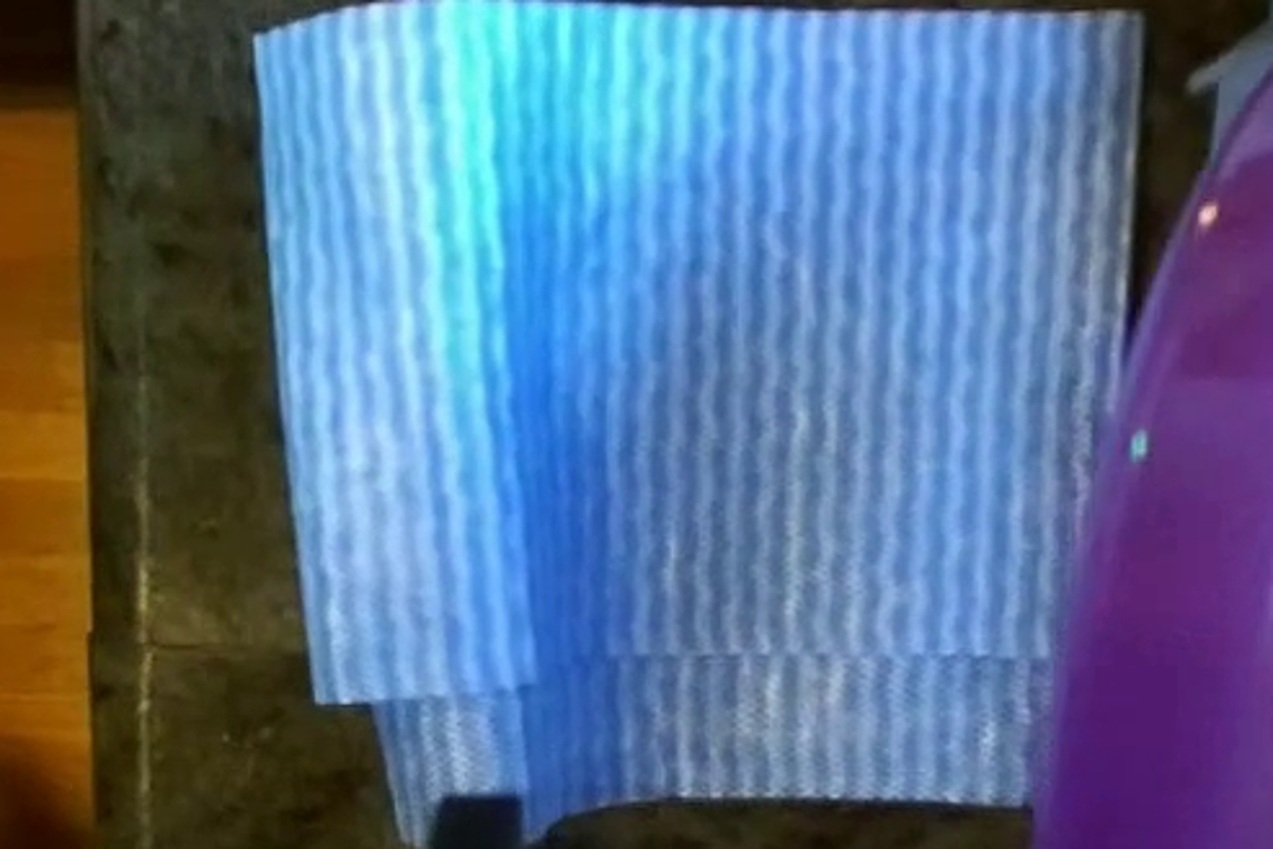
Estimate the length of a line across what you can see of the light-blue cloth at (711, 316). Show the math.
Physical size ≈ 16.1 cm
Endpoints: (695, 6), (737, 800)
Size in the image = √((737 − 695)² + (800 − 6)²) = 795 px
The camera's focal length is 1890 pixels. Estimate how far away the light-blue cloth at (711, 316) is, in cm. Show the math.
Distance from the camera = focal length × physical size / size in the image = 1890 × 16.1 / 795 = 38.3 cm
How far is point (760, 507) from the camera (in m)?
0.39
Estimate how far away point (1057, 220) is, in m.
0.38
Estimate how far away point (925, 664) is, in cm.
39.5
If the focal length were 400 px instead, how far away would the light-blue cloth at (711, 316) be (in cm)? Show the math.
Distance from the camera = focal length × physical size / size in the image = 400 × 16.1 / 795 = 8.1 cm
